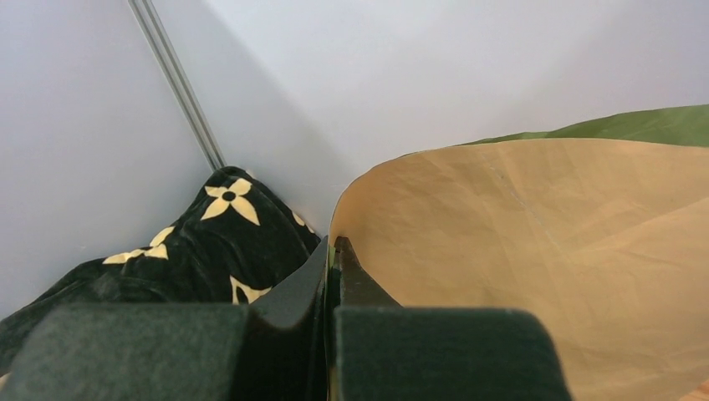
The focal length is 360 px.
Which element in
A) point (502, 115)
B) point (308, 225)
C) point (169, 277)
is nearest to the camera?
point (502, 115)

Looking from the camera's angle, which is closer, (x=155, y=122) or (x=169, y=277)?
(x=169, y=277)

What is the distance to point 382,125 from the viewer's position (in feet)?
2.25

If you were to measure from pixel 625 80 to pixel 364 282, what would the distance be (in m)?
0.56

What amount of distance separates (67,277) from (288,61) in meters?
0.57

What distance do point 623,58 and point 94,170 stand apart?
905 millimetres

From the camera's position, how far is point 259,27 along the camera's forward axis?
67.9 cm

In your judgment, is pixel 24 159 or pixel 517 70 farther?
pixel 24 159

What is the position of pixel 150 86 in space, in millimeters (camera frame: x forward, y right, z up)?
(782, -441, 245)

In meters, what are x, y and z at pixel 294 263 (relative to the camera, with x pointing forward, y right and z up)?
(0.830, -0.130, -0.150)

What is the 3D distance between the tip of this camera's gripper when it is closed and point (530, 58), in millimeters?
508

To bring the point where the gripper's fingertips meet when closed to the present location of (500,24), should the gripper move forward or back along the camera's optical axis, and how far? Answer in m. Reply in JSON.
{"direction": "forward", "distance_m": 0.369}

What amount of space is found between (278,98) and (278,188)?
0.835ft

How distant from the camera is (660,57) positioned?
454 mm

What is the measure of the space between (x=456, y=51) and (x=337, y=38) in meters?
0.21

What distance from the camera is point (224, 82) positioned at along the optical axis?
2.594ft

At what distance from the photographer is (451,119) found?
61.9cm

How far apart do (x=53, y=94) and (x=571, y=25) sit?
2.760ft

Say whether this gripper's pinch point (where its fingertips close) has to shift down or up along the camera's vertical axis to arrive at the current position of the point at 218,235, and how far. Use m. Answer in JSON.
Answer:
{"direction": "down", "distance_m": 0.057}

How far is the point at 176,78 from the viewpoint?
2.679ft

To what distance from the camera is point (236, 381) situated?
33 millimetres

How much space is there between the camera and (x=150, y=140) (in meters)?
0.80

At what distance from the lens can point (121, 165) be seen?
2.445ft

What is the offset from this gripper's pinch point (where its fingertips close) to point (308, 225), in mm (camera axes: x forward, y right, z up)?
(812, -109, -52)

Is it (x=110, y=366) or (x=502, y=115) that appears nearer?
(x=110, y=366)

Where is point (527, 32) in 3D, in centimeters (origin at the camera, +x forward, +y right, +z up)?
(50.8, 25.0, 23.7)

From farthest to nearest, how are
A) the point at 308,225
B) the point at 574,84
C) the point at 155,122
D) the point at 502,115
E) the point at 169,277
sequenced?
the point at 308,225 → the point at 155,122 → the point at 169,277 → the point at 502,115 → the point at 574,84
